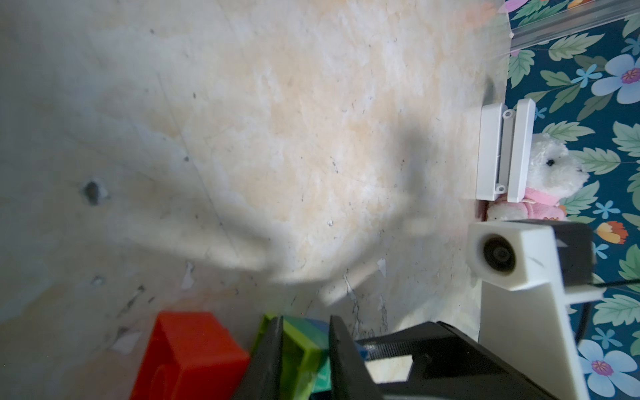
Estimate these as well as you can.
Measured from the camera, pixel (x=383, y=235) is 17.6 cm away.
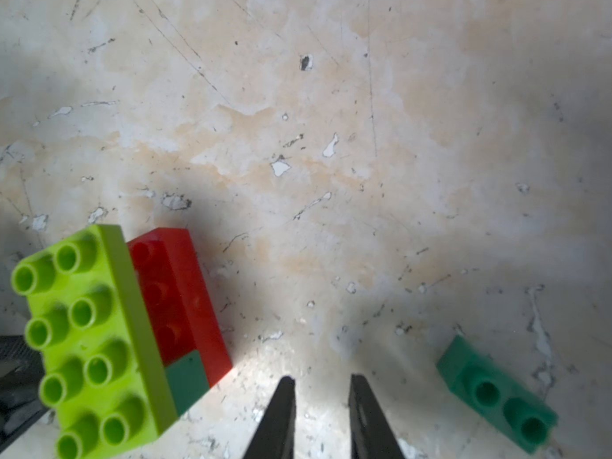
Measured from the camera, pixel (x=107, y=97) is 15.0 cm away.
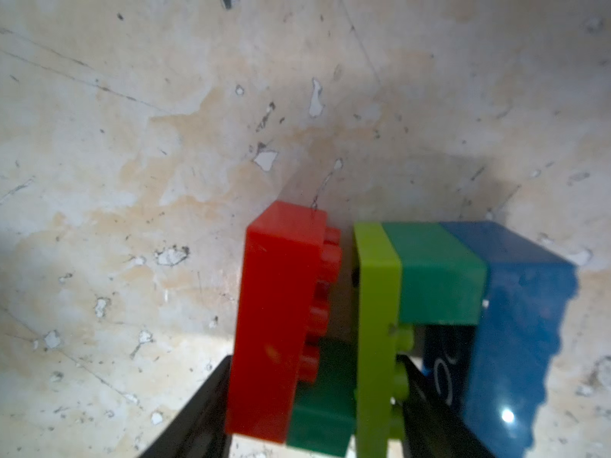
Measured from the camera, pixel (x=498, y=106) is 7.6 cm away.
